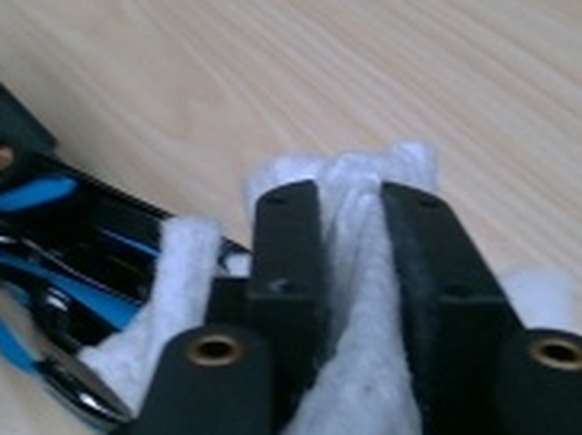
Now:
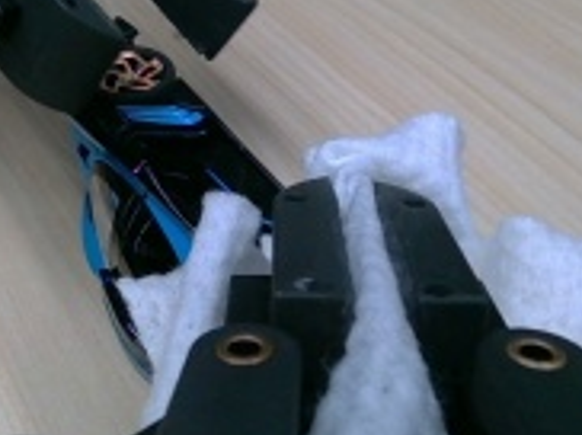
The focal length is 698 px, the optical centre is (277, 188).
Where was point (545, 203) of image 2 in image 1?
[549, 154]
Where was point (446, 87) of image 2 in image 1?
[449, 48]
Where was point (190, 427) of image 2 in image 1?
on the gripper
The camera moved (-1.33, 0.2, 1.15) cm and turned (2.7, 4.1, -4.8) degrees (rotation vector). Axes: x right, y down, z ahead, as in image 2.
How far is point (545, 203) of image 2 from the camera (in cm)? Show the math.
Same point in image 1: (549, 154)
Lens distortion: small
Without the rotation = (549, 154) rotated by (-2.7, -4.1, 4.8) degrees = (493, 208)
Disparity in x = 493 − 545 = -52 px
Pixels from centre = 493 − 277 = 216 px
Depth = (focal length × move right − pixels from centre × move ahead) ÷ disparity = (698 × (-1.33) − 216 × 1.15) ÷ (-52) = (-928.34 − 248.4) ÷ (-52) = -1176.74 ÷ (-52) = 22.6 cm
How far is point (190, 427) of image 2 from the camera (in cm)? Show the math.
Same point in image 1: it moves with the camera, so can't triangulate
Depth ≈ 5.8 cm
